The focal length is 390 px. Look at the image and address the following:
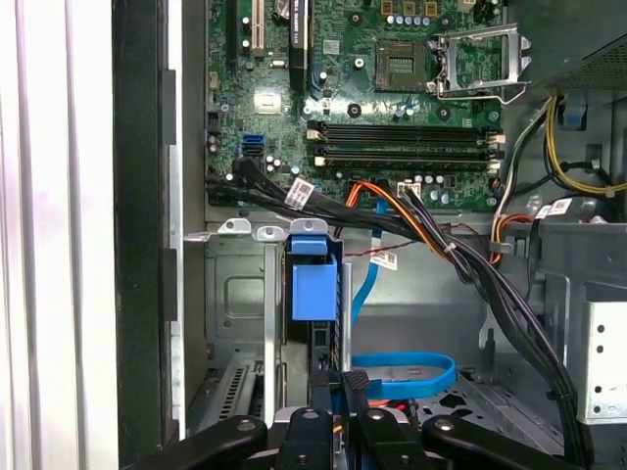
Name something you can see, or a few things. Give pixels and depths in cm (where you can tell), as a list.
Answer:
- disk [313, 289]: 18.4 cm
- flat blue cable [404, 368]

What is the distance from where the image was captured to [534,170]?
340 mm

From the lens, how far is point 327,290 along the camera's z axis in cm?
18.4

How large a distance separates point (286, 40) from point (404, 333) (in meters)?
0.270

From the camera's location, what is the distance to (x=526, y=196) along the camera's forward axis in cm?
34.1

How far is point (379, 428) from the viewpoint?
0.345ft

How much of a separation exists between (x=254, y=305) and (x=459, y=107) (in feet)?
0.799

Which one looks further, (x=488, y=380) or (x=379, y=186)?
(x=488, y=380)

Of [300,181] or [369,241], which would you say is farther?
[369,241]

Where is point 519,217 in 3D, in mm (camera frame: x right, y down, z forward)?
(164, -18, 304)

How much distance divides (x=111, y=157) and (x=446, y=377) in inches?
7.00

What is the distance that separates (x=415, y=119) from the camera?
324 mm

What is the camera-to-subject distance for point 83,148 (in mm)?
161

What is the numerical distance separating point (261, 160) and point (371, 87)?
0.110m

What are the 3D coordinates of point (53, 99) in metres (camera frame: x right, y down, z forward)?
(-0.107, -0.059, 0.159)

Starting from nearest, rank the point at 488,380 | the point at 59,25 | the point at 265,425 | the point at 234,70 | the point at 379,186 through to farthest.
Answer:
the point at 265,425 < the point at 59,25 < the point at 379,186 < the point at 234,70 < the point at 488,380

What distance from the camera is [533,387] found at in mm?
286

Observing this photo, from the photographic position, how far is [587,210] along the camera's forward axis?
316 mm
